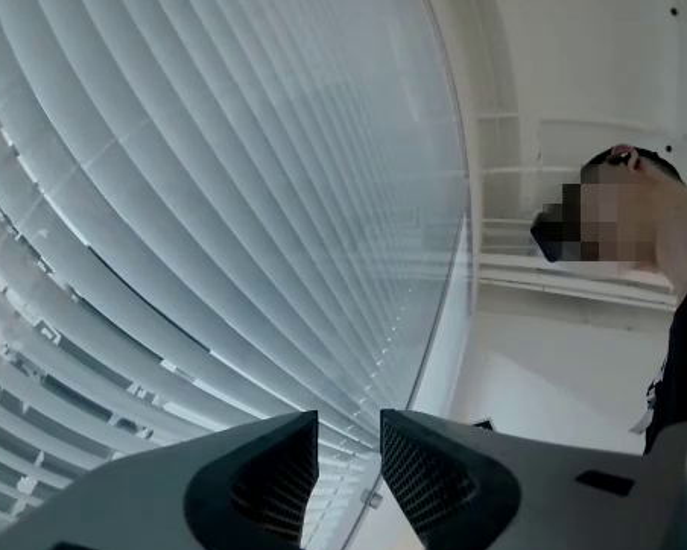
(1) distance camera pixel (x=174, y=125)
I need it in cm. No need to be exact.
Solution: Estimated at 11 centimetres.
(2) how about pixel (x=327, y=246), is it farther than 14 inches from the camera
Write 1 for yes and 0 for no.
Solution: 0
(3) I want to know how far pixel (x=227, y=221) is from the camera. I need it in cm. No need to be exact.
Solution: That's 15 centimetres.
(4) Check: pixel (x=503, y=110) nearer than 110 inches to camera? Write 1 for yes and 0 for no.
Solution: 1
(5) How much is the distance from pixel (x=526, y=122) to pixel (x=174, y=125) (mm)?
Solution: They're about 1930 millimetres apart.
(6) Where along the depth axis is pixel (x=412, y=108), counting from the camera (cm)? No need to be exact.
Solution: Roughly 40 centimetres.
